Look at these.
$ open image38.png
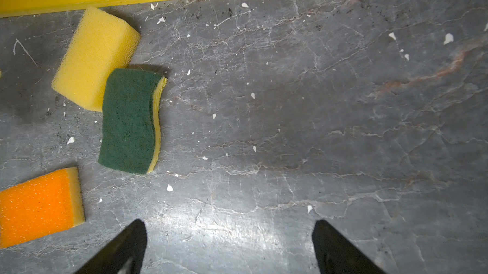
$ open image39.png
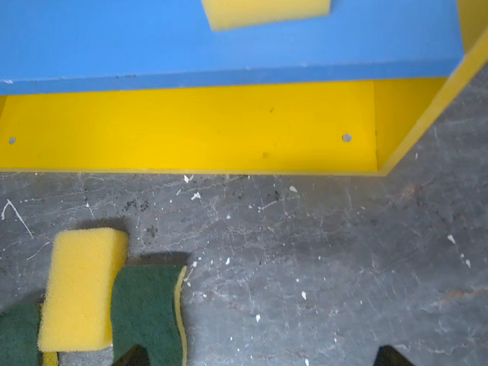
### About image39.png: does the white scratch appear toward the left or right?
left

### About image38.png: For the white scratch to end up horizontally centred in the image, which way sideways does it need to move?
right

